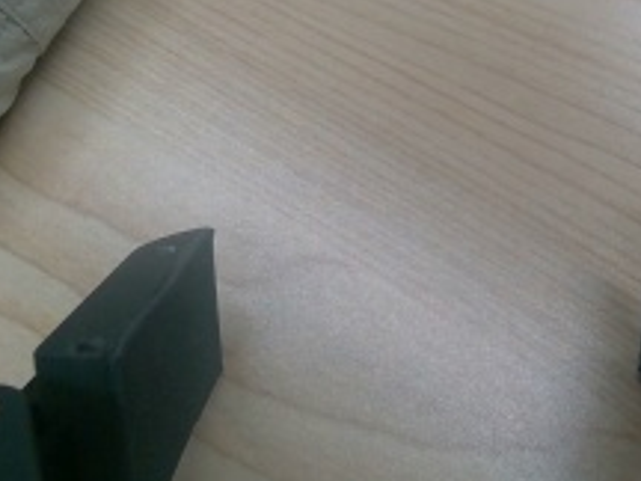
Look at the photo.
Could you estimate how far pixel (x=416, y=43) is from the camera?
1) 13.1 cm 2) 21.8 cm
1)
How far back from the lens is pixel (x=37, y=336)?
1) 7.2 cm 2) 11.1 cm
2)
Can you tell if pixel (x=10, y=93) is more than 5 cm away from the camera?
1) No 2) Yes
2)
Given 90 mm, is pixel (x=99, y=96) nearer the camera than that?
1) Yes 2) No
2)
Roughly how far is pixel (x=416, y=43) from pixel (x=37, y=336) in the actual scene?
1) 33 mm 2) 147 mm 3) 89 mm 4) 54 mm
3)
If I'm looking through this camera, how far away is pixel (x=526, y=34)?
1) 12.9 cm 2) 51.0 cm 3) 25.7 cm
1)
